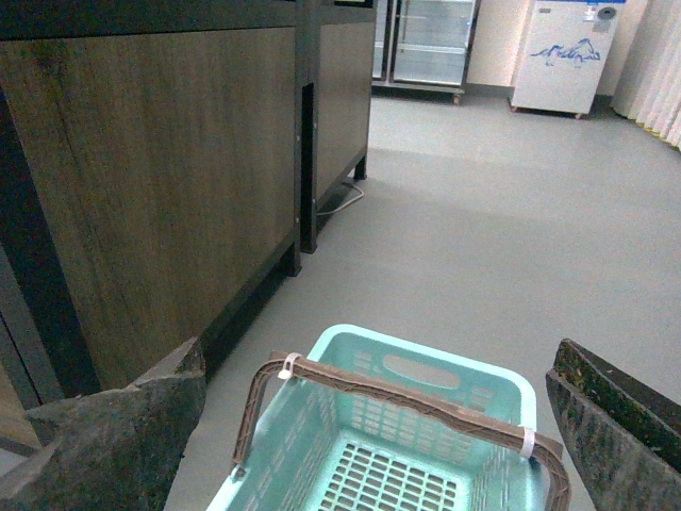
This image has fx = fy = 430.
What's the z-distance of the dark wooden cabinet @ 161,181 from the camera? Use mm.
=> ~512 millimetres
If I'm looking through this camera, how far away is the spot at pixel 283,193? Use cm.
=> ~90.7 centimetres
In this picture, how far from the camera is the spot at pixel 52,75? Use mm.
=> ~351 millimetres
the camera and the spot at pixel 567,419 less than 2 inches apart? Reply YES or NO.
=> NO
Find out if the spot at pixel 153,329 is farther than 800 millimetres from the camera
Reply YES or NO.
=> NO
